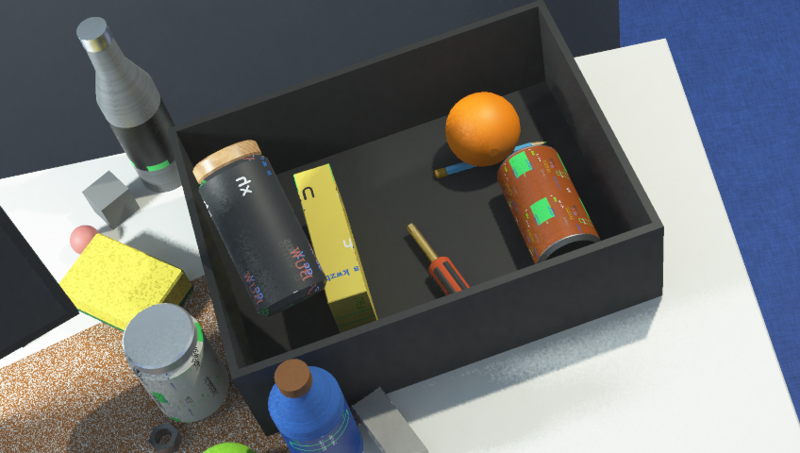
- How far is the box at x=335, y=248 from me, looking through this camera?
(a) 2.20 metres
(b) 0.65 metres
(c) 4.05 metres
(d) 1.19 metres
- (d)
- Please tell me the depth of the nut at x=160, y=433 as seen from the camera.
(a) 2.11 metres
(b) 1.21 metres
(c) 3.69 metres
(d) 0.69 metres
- (b)
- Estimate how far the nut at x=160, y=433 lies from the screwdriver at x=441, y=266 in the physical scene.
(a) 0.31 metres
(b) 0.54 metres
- (a)
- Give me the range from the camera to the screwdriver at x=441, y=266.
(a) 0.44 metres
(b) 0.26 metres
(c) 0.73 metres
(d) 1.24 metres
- (d)
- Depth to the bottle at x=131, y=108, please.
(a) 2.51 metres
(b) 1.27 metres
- (b)
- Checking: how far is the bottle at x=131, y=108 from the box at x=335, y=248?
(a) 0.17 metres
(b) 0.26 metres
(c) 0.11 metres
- (b)
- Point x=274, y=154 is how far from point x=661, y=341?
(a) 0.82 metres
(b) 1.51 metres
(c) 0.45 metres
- (c)
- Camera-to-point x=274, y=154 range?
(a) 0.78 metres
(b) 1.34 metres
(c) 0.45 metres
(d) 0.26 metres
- (b)
